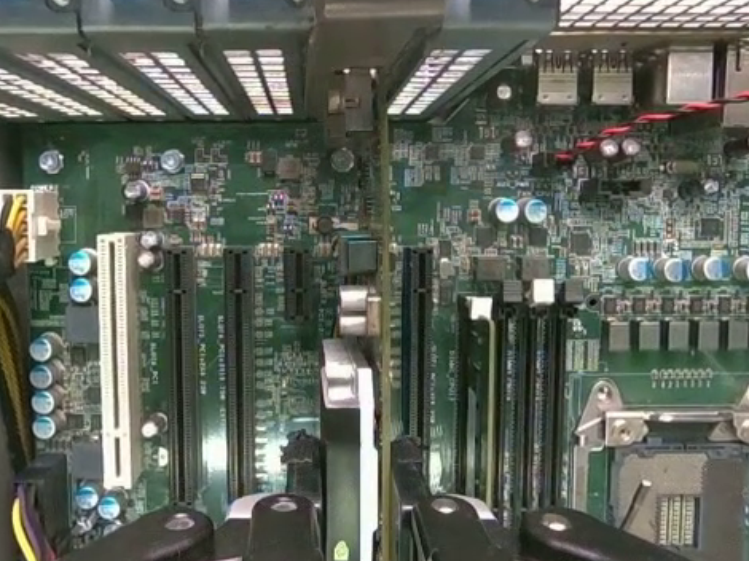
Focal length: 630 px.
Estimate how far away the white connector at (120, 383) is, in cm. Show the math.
Actual span ≈ 8.5 cm
Edge pixels: (117, 233), (123, 486)
Apparent span = √((123 − 117)² + (486 − 233)²) = 253 px
Distance = focal length × actual span ÷ apparent span = 630 × 8.5 ÷ 253 = 21.2 cm
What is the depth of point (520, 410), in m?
0.221
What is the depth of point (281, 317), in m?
0.221
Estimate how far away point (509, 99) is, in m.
0.216
